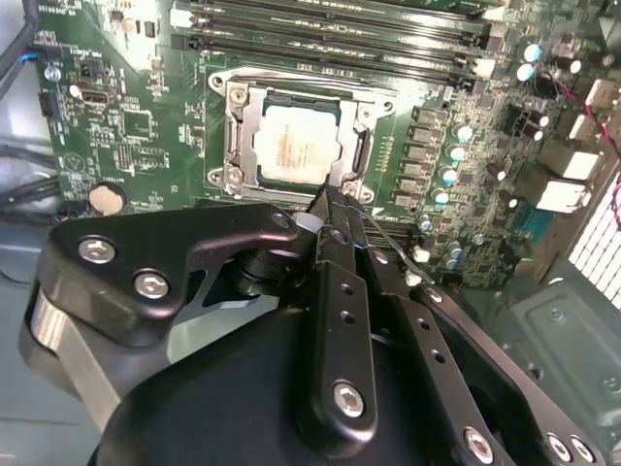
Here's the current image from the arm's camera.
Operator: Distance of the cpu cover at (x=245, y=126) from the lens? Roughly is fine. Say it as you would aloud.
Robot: twenty-one centimetres
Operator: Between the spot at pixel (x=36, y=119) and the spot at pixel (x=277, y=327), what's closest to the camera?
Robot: the spot at pixel (x=277, y=327)
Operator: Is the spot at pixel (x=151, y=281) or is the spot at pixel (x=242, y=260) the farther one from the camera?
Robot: the spot at pixel (x=242, y=260)
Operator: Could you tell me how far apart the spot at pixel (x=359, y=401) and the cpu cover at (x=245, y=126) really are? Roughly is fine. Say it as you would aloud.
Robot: eighteen centimetres
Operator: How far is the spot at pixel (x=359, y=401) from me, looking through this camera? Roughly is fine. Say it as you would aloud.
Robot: six centimetres
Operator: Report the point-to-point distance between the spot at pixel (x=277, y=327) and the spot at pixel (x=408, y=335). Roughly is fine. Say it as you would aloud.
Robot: three centimetres
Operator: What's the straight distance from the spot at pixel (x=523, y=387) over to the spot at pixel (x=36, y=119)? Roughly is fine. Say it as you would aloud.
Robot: twenty-eight centimetres
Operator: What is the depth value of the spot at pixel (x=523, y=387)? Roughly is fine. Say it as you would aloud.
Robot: nine centimetres
